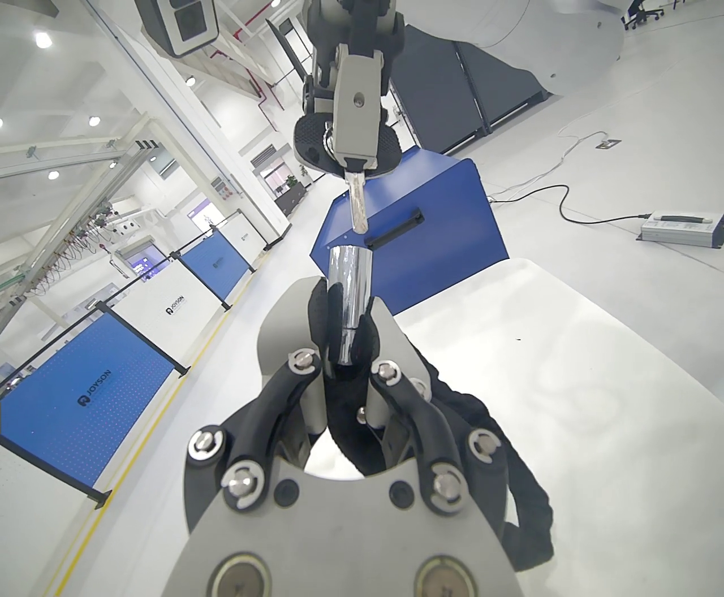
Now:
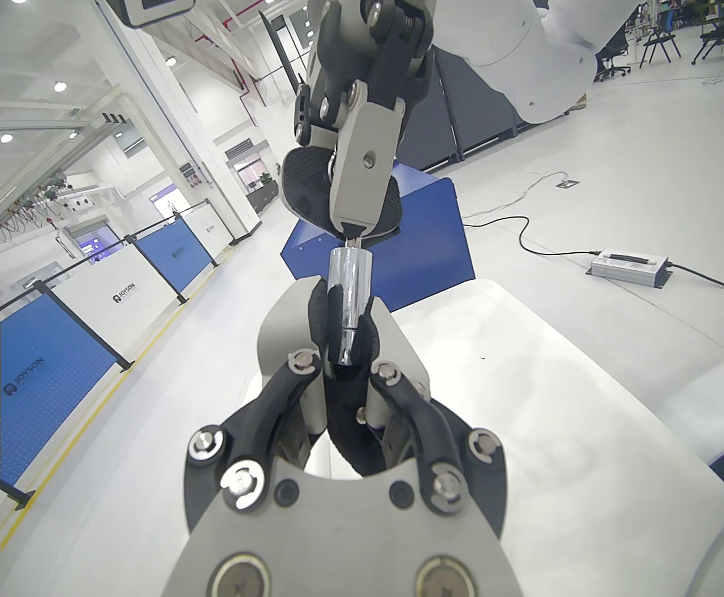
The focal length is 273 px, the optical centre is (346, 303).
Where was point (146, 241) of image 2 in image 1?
[189, 255]
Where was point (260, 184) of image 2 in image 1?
[286, 187]
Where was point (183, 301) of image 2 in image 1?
[227, 307]
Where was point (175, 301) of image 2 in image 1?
[220, 308]
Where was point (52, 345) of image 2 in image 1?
[117, 357]
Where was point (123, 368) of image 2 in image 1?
[181, 374]
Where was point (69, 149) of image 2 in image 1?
[111, 178]
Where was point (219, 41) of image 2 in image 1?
[233, 53]
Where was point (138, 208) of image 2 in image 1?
[179, 226]
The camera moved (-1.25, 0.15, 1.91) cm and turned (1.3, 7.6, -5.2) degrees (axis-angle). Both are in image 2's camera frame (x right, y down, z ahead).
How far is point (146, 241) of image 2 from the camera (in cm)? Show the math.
In image 1: (189, 255)
Lens distortion: small
Without the rotation = (189, 255) rotated by (-1.3, -7.6, 5.2) degrees = (143, 240)
Shift in x = 143 - 146 = -3 px, too small to triangulate
Depth by eye ~ 388.1 cm
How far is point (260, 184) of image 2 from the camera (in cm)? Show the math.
In image 1: (286, 187)
Lens distortion: small
Without the rotation = (286, 187) rotated by (-1.3, -7.6, 5.2) degrees = (258, 183)
Shift in x = 258 - 260 = -2 px, too small to triangulate
Depth by eye ~ 733.7 cm
